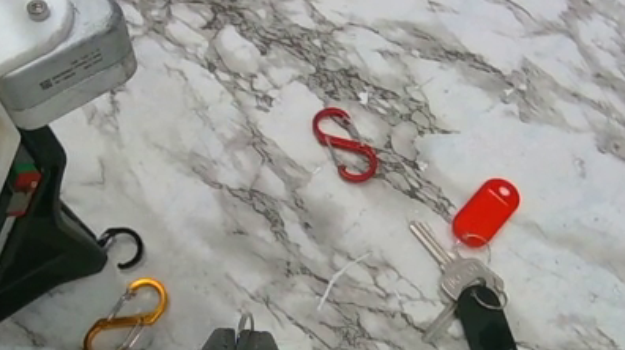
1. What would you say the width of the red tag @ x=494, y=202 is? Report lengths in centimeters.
2.1 centimeters
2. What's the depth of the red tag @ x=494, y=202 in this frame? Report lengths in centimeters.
33.4 centimeters
